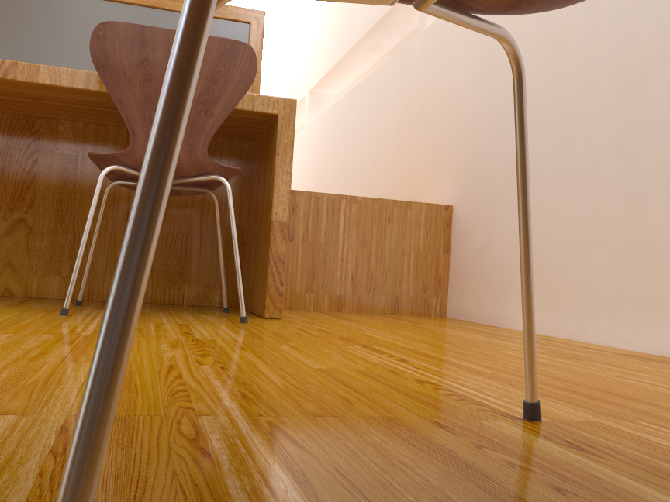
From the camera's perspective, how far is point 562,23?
1.94 meters

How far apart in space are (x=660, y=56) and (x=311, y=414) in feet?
4.36

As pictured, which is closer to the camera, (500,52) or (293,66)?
(500,52)

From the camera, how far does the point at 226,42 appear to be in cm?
166

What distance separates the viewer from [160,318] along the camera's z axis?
1.66 m

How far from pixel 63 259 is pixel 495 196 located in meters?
1.39

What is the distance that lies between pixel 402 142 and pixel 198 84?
1597 millimetres

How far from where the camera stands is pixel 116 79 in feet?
5.28

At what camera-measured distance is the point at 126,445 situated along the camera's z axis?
1.62ft

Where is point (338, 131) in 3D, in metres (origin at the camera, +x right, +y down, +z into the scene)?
(0.02, -0.73, 4.19)

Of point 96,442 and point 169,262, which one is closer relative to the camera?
point 96,442

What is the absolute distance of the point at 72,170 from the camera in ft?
7.07

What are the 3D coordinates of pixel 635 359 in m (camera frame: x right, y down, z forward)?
(0.61, 0.22, 1.38)

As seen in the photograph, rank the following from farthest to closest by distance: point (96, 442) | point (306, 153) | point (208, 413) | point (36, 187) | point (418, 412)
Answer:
point (306, 153) → point (36, 187) → point (418, 412) → point (208, 413) → point (96, 442)

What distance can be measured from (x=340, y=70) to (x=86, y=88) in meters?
2.93

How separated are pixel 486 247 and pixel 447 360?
1.19m

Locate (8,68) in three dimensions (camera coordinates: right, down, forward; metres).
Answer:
(-0.80, -0.45, 1.70)

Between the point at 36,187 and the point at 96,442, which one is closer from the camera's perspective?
the point at 96,442

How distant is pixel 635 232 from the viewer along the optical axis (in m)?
1.59

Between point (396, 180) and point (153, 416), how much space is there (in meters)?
2.64

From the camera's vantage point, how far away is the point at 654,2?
1.59m

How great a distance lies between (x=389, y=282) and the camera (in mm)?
2478

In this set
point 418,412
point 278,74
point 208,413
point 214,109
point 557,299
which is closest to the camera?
point 208,413
